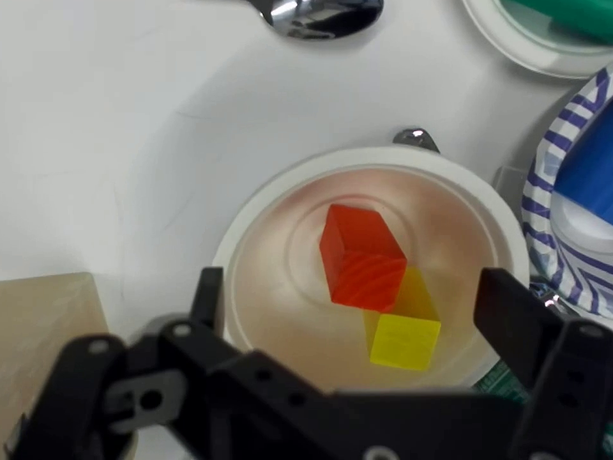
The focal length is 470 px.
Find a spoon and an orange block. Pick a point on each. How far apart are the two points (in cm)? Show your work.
Spoon: pixel (310, 20), depth ~ 21.5 cm
Orange block: pixel (363, 257), depth ~ 20.3 cm
Gap across the image ~ 11.0 cm
Depth gap = 21.5 - 20.3 = 1.2 cm
Total distance = sqrt(gap across the image**2 + depth gap**2) = sqrt(11.0**2 + 1.2**2) = 11.1 cm
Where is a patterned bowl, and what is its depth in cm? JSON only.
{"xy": [610, 282], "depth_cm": 25.8}
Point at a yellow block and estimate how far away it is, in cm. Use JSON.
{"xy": [403, 329], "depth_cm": 21.7}
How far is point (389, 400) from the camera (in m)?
0.094
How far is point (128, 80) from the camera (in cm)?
24.4
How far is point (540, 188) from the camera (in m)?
0.227
